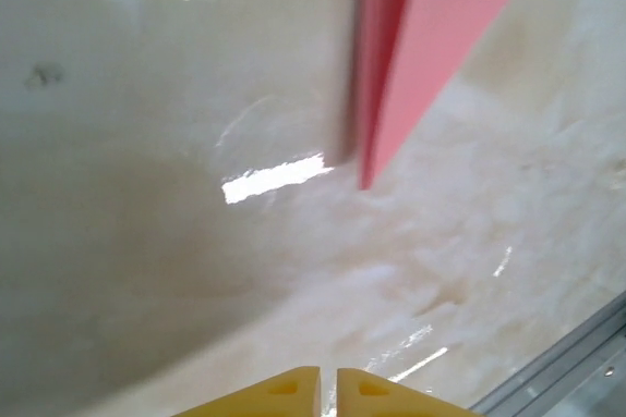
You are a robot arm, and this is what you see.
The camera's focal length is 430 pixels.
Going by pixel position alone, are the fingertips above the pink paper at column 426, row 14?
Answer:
No
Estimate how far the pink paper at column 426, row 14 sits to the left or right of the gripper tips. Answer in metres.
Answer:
Right: 0.021 metres
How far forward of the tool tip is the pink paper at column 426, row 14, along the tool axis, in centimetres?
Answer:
3.4 centimetres
